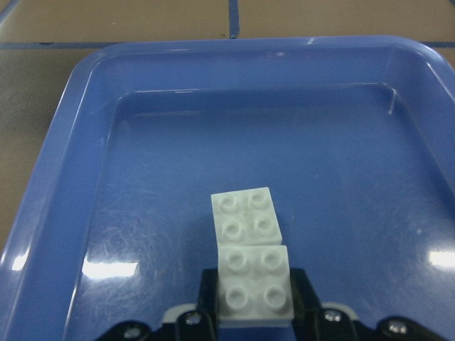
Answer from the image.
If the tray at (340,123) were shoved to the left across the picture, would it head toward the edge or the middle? the middle
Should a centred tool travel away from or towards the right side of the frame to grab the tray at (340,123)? towards
